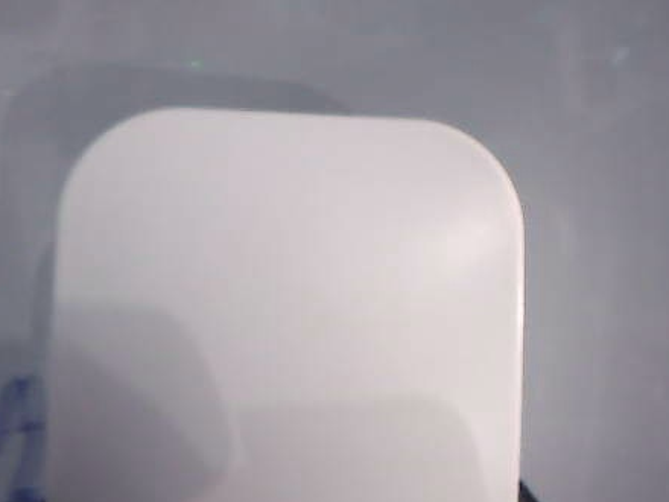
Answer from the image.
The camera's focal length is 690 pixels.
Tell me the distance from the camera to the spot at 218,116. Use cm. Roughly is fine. Approximately 10 cm
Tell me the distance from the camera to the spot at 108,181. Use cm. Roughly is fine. Approximately 9 cm
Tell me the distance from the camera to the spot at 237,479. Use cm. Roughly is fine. Approximately 9 cm
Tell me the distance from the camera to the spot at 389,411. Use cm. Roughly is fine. Approximately 10 cm
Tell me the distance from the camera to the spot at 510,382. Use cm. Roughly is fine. Approximately 10 cm
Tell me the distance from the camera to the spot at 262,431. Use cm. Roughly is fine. Approximately 9 cm
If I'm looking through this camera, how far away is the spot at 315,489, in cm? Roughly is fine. Approximately 9 cm
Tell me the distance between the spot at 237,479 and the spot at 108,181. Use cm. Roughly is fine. Approximately 4 cm
